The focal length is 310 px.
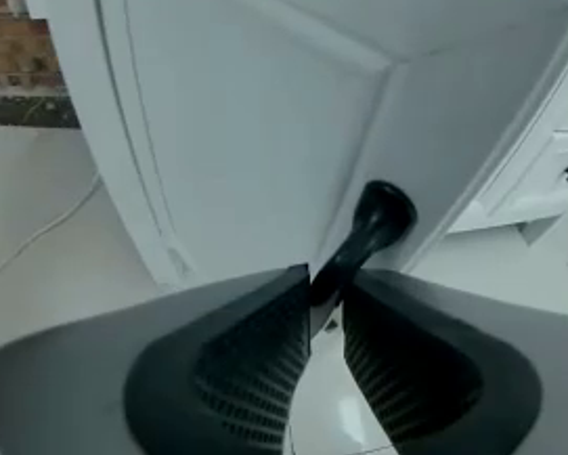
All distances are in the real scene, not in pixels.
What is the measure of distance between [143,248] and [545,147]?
0.66 m

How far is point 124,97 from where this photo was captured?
28.0 cm

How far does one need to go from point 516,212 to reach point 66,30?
0.76 meters

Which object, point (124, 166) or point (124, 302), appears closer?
point (124, 166)

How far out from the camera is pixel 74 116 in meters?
0.81

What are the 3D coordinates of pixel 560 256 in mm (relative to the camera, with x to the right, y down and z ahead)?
(762, 140, 732)

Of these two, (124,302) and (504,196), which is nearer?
(504,196)

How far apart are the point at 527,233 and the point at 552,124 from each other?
20.08 inches

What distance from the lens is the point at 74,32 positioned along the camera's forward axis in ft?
0.71

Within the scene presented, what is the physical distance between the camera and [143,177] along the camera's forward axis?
379mm

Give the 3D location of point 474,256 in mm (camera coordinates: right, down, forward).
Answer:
(461, 96, 724)

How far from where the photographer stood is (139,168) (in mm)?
367

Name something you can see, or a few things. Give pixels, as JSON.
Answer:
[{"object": "black door handle", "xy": [372, 223]}]

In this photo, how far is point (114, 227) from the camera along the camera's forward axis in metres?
0.71

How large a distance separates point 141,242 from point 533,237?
0.91 m

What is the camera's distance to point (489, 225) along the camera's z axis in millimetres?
567

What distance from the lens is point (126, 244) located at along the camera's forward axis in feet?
2.28

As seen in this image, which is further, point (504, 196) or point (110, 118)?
point (504, 196)
